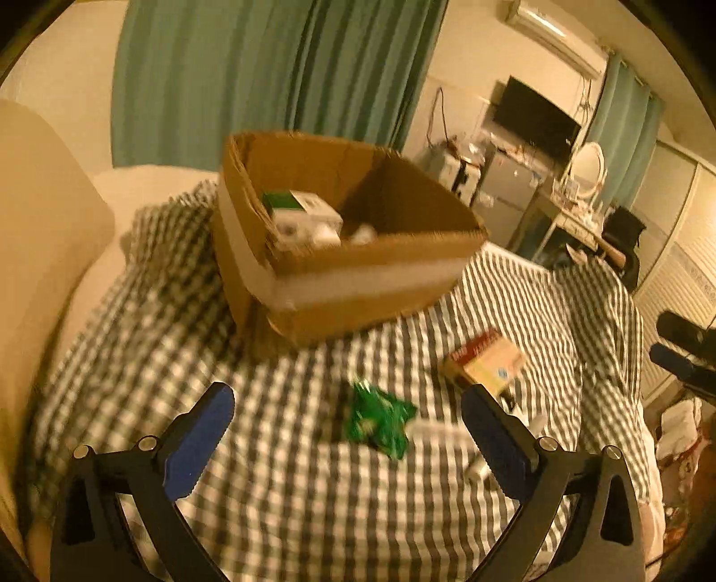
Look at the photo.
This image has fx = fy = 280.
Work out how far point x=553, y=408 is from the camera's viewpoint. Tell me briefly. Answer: The distance between the lens and point x=553, y=408 is 29.4cm.
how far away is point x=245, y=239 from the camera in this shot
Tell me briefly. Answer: Point x=245, y=239 has a depth from the camera of 18.2cm.
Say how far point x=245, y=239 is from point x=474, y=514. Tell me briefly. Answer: The straight-line distance between point x=245, y=239 and point x=474, y=514 is 31.7cm.
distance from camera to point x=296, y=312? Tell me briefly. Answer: From the viewpoint of this photo, point x=296, y=312 is 20.4cm away.
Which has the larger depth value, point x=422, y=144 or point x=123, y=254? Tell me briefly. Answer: Out of point x=422, y=144 and point x=123, y=254, the one further from the camera is point x=422, y=144.
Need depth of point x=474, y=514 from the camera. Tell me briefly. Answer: From where the picture was taken, point x=474, y=514 is about 19.0cm away.
